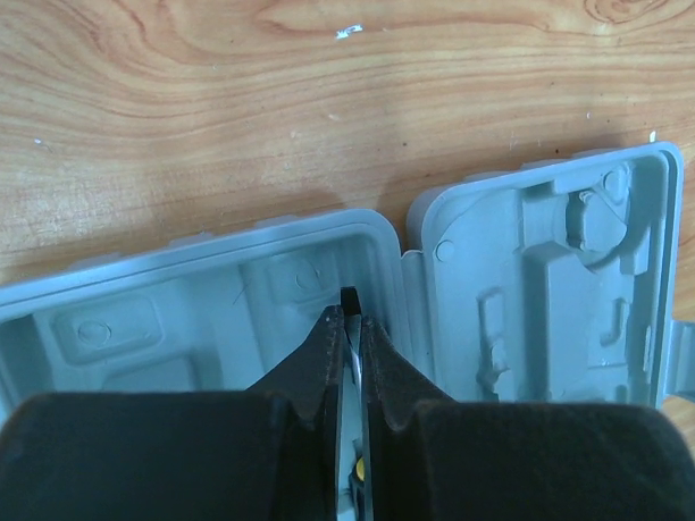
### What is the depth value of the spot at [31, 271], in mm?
128 mm

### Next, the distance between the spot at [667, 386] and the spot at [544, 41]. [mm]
160 mm

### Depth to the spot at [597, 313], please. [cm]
18.3 cm

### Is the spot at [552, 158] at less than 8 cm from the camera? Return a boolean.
False

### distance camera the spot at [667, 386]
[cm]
19.6 cm

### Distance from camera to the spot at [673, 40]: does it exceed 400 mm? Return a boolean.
False

